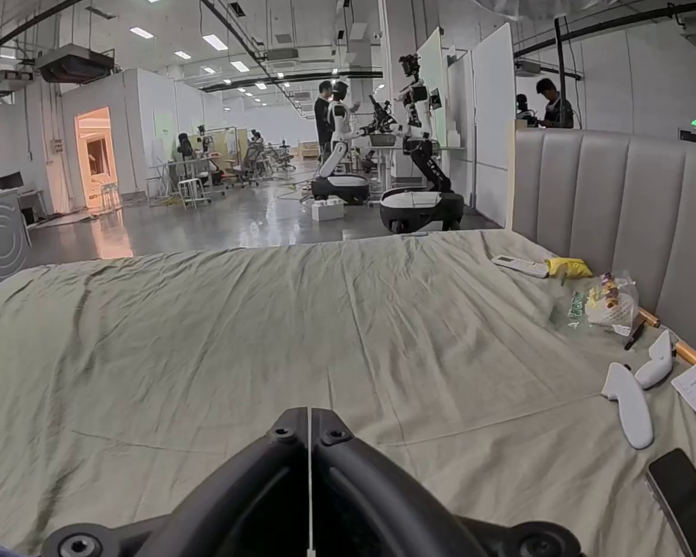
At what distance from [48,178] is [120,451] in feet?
25.900

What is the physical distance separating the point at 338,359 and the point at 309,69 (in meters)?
7.838

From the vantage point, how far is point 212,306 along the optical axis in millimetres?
643

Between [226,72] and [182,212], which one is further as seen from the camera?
[226,72]

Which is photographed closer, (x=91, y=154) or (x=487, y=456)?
(x=487, y=456)

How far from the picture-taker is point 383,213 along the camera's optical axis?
286.8 centimetres

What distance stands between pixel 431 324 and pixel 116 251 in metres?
3.690

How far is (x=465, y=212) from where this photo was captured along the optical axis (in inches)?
134.18

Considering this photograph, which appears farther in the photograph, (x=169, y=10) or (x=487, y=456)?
(x=169, y=10)

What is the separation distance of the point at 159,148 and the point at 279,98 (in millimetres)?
2851

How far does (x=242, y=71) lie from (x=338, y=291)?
7758 millimetres

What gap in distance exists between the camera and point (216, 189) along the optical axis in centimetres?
583.0

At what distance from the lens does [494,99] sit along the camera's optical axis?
2491 mm

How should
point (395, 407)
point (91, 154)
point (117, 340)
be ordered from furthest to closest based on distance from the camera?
point (91, 154)
point (117, 340)
point (395, 407)

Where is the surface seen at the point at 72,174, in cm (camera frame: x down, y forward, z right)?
(-233.9, 542.8, -608.4)

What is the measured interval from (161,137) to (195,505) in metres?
7.939

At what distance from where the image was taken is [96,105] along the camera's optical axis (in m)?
5.120

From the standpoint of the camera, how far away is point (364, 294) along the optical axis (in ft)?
2.255

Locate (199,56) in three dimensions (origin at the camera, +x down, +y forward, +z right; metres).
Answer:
(-5.164, 6.014, -3.318)

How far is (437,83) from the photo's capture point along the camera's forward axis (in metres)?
3.463

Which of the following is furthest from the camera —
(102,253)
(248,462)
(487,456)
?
(102,253)

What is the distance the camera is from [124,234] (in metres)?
3.695

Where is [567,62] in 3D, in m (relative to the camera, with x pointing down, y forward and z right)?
(-5.229, 5.985, 5.656)
